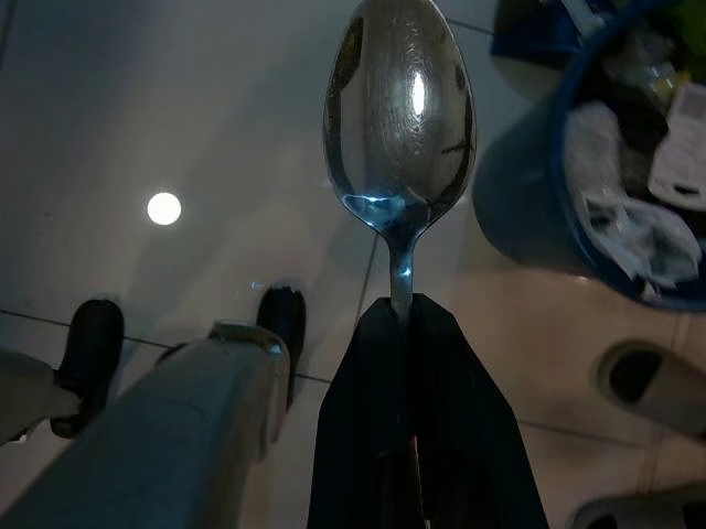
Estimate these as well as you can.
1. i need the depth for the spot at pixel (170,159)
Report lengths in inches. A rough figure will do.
I'd say 25 in.
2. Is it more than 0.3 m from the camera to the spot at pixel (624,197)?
Yes
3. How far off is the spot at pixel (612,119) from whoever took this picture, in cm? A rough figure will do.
It's about 42 cm away.
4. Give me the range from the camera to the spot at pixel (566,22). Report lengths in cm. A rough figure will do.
Approximately 64 cm.
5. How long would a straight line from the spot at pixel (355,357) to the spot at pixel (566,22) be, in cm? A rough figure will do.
About 73 cm, straight-line.
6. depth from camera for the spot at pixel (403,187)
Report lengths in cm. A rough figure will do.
Roughly 11 cm.
